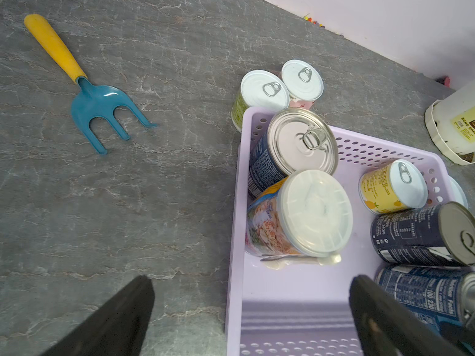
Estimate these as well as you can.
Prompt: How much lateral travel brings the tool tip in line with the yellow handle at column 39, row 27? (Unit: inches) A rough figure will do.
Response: My estimate is 11 in left.

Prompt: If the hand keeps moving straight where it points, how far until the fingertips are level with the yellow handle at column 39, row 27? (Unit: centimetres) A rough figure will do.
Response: 26 cm or so.

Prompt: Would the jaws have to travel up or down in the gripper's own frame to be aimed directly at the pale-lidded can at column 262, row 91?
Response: It's up.

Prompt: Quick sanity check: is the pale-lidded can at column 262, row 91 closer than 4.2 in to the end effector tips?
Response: no

